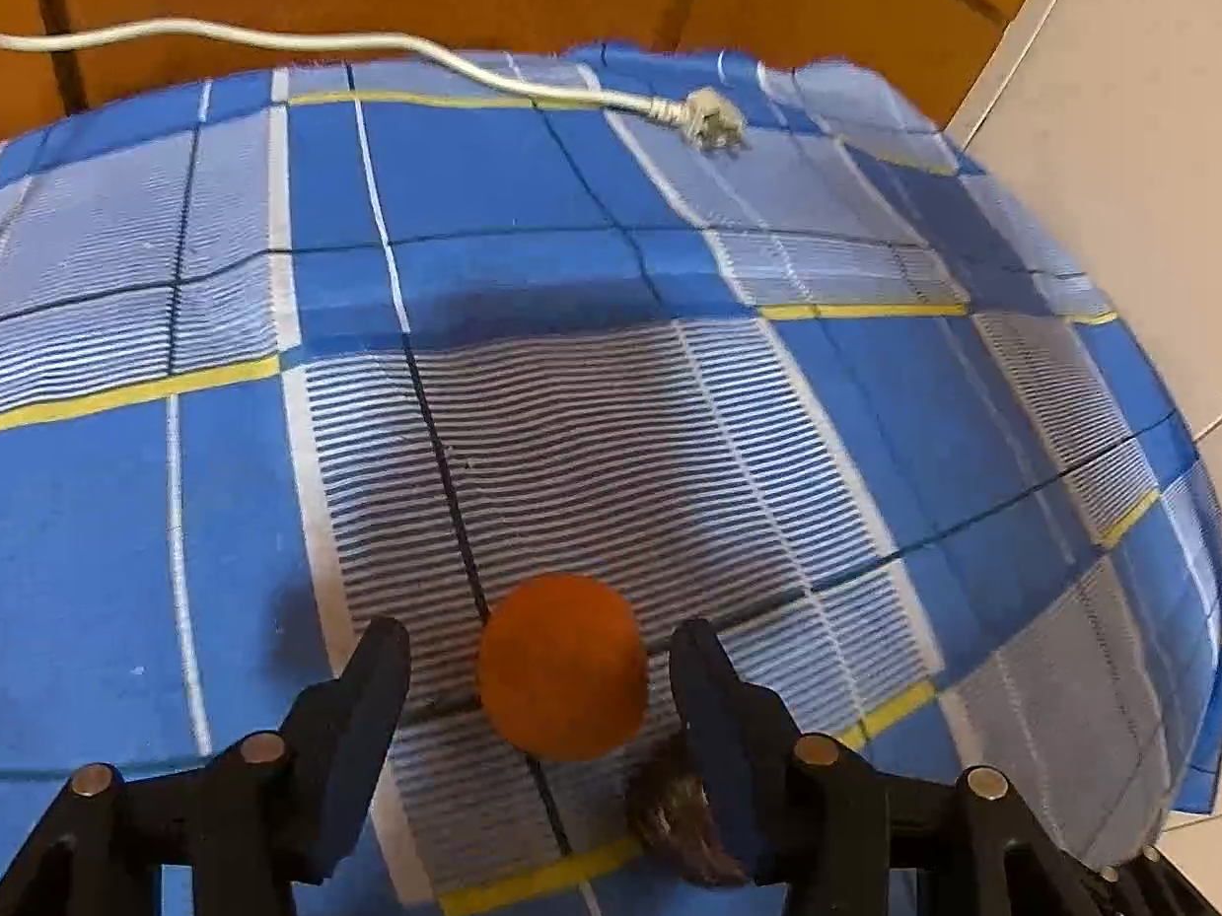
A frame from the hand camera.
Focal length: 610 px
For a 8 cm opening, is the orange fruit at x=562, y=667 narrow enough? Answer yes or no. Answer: Yes
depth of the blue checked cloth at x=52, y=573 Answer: About 12.5 cm from the camera.
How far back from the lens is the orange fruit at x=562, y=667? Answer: I'd estimate 11.5 cm.
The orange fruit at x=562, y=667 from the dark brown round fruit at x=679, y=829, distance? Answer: Straight line: 4.8 cm.
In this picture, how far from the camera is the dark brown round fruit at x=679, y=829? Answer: That's 11.4 cm.
